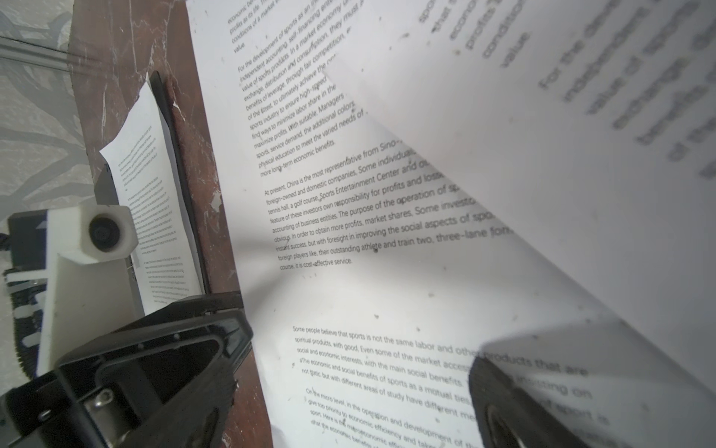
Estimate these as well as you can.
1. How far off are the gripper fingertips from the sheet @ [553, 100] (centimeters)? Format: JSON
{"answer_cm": 10.5}
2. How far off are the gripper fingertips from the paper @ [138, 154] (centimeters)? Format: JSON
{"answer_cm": 34.3}
